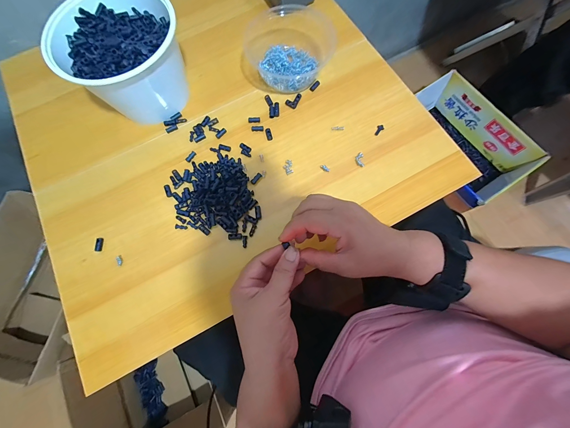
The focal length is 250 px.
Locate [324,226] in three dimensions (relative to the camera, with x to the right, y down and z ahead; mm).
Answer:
(38, 12, 248)

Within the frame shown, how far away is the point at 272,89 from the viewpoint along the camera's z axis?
41.7 cm

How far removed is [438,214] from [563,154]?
93.5 cm

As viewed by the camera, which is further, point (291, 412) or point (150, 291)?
point (150, 291)

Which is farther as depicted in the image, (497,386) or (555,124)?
(555,124)

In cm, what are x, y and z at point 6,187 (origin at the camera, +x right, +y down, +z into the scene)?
(-73.7, -7.0, 67.3)

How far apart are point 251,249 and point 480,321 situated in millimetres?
275

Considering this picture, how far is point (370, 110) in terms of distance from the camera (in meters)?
0.408

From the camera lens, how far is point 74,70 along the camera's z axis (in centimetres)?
34.3

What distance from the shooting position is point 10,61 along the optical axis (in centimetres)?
45.7

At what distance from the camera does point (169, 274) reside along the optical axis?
0.348m

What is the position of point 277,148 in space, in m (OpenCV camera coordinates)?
(-0.012, -0.100, 0.392)

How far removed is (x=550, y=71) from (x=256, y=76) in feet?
2.426

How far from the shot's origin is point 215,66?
43.7cm

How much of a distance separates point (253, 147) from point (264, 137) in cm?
2.4

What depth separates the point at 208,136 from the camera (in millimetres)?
401

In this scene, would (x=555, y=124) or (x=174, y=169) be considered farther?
(x=555, y=124)

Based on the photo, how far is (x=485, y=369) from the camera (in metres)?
0.219

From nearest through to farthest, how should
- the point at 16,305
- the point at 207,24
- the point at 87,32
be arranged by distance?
the point at 87,32 → the point at 207,24 → the point at 16,305

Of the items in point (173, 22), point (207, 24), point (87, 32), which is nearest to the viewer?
point (173, 22)

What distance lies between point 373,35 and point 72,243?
0.973 metres

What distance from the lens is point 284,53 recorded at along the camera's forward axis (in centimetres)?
42.6

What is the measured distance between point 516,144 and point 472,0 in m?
0.516
